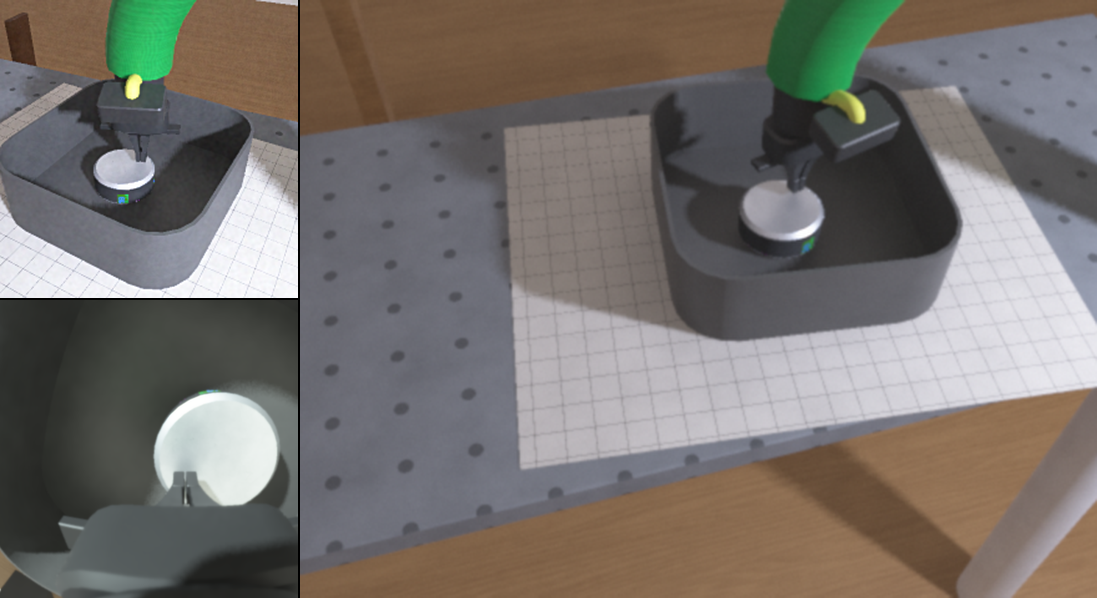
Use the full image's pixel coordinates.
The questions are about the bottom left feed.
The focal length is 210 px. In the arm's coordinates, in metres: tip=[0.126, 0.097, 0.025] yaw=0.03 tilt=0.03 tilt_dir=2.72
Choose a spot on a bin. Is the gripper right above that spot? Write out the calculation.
Bin: at (173, 335)
Where the gripper would land: (184, 475)
Error right in the image ≈ -0.009 m
Error up in the image ≈ 0.093 m
Image right, in the arm's axes = (cos(yaw), sin(yaw)) = (cos(0.03), sin(0.03)) = (1.000, 0.030)
Image up, in the arm's axes = (-sin(yaw), cos(yaw)) = (-0.030, 1.000)
Move = error right * image right + error up * image up = -0.009 * (1.000, 0.030) + 0.093 * (-0.030, 1.000) = (-0.012, 0.093) m
Target = tip + move = (0.126, 0.097) + (-0.012, 0.093) = (0.114, 0.190) m
Length of the move = sqrt((-0.012)^2 + 0.093^2) = 0.094 m
Lined up (within 0.02 m)? 0.094 >= 0.02, so no
